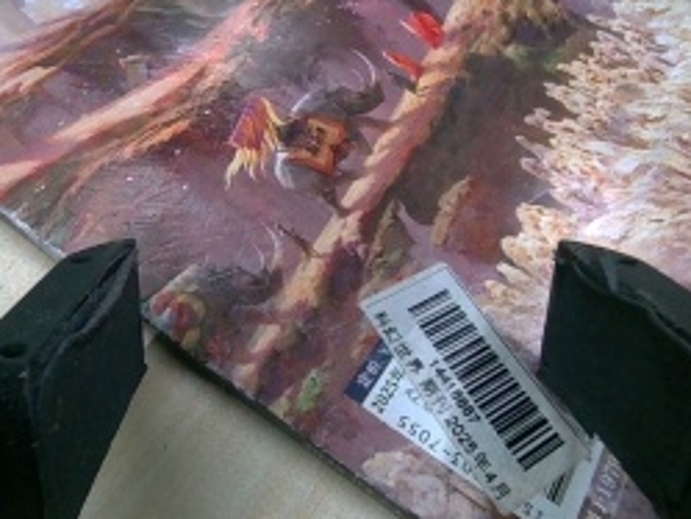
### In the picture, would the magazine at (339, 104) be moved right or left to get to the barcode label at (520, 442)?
right

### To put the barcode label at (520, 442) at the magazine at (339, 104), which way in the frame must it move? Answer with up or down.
up

